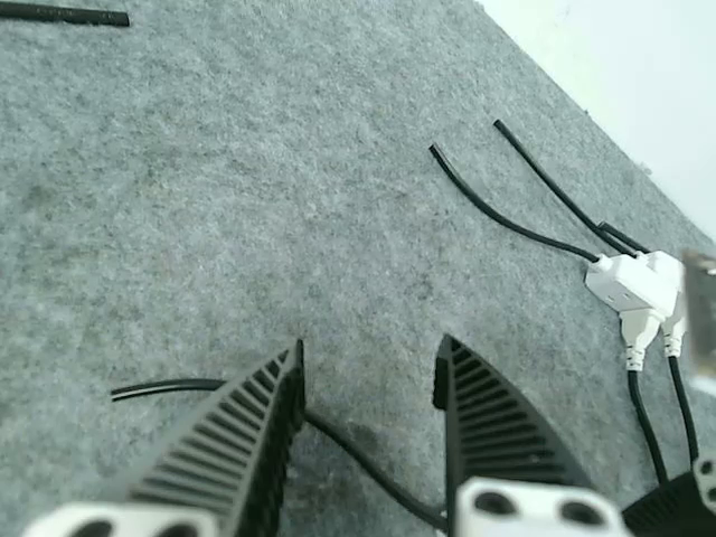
What's the z-distance of the point at 661,284 from the camera? (in inches) Number only.

12.5

What's the z-distance of the point at 363,38 from the camera? (in inches) Number only.

11.6

What's the z-distance of the point at 59,115 from the camera? (in inches) Number only.

7.0

